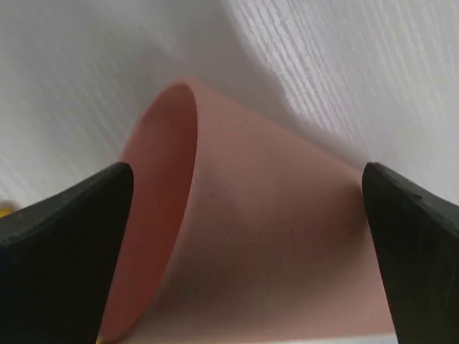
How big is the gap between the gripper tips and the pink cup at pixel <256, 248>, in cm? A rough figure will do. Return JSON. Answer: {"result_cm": 4}
